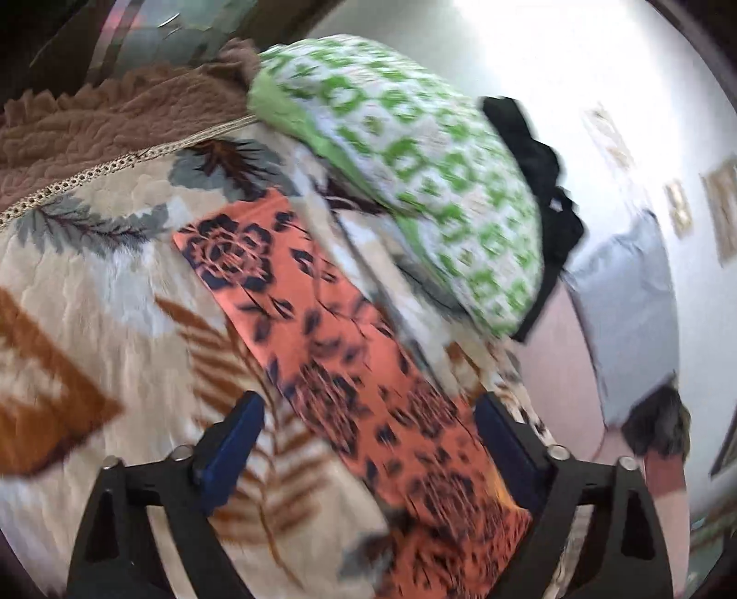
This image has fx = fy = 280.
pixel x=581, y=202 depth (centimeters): 54.6
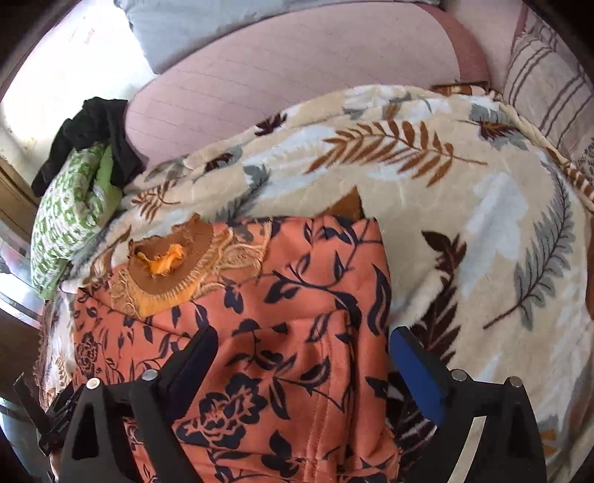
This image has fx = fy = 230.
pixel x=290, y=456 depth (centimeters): 10.2
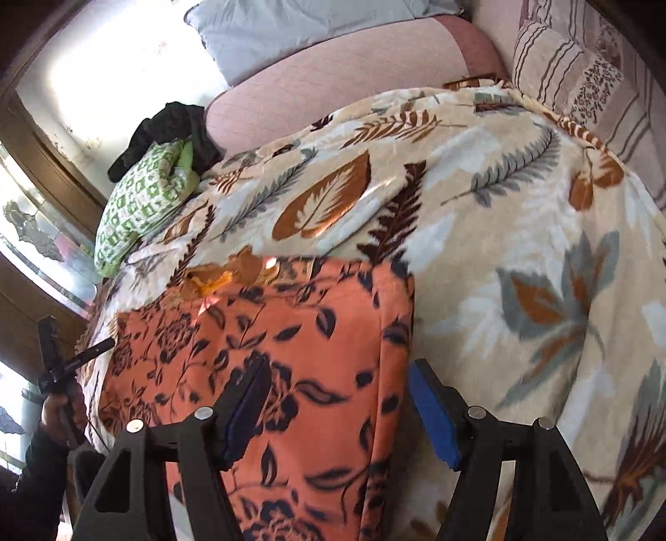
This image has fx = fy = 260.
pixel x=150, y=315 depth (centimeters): 31.4
